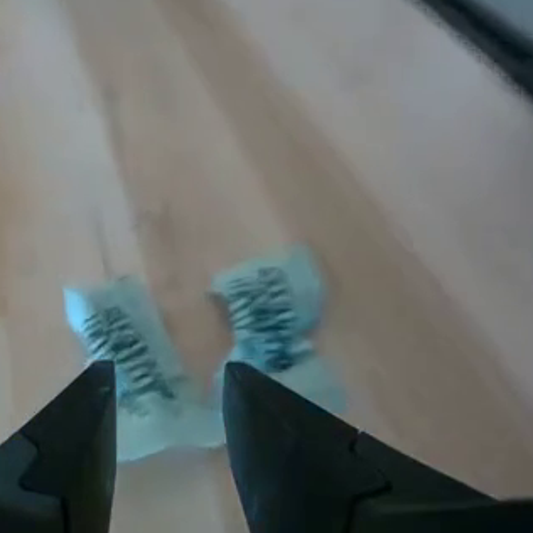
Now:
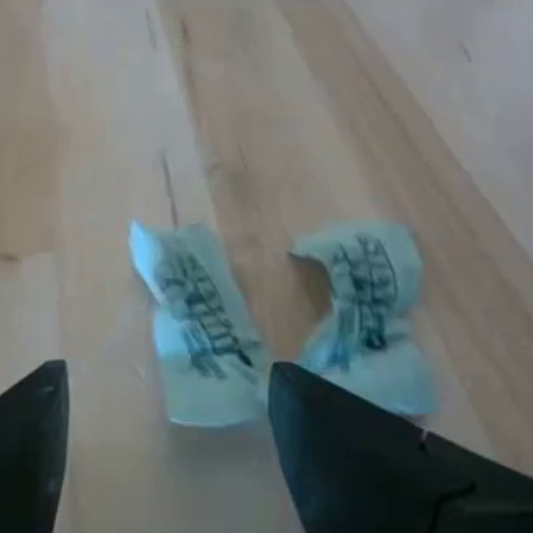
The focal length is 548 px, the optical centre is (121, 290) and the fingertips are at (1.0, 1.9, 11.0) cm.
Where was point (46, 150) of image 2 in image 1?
out of view
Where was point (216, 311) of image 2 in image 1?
[139, 354]
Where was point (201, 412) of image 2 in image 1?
[126, 446]
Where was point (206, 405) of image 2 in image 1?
[130, 440]
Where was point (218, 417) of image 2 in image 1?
[139, 449]
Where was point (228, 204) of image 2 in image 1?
[154, 253]
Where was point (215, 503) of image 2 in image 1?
[147, 526]
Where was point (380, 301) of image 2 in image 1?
[281, 325]
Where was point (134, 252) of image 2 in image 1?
[68, 309]
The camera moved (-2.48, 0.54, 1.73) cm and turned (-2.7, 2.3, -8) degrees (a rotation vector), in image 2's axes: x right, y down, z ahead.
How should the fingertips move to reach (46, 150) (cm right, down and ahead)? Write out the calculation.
Match in image 1: out of view, so can't triangulate
Depth ≈ 17.2 cm
Right of the camera = (x - centre x) × depth / focal length = (46 - 121) × 17.2 / 548 = -2.4 cm
Down from the camera = (y - centre y) × depth / focal length = (150 - 290) × 17.2 / 548 = -4.4 cm
From the fingertips = (right, down, depth) - fingertips = (-2.4, -4.4, 17.2) - (1.0, 1.9, 11.0) = (-3.4, -6.3, 6.2) cm
Between the fingers? no
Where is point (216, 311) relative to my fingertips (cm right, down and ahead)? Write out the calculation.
Match in image 1: (139, 354)
Lens distortion: small
Without the rotation = (139, 354) rotated by (2.7, -2.3, 8) degrees = (110, 328)
Parallax in x = 110 - 216 = -106 px
Pixels from centre = 110 - 121 = -11 px
Depth = (focal length × move right - pixels from centre × move ahead) / parallax = (548 × (-2.48) - (-11) × 1.73) / (-106) = (-1359.04 - (-19.03)) / (-106) = -1340.01 / (-106) = 12.6 cm
Right of the camera = (x - centre x) × depth / focal length = (216 - 121) × 12.6 / 548 = 2.2 cm
Down from the camera = (y - centre y) × depth / focal length = (311 - 290) × 12.6 / 548 = 0.5 cm
From the fingertips = (right, down, depth) - fingertips = (2.2, 0.5, 12.6) - (1.0, 1.9, 11.0) = (1.2, -1.4, 1.6) cm
Between the fingers? no
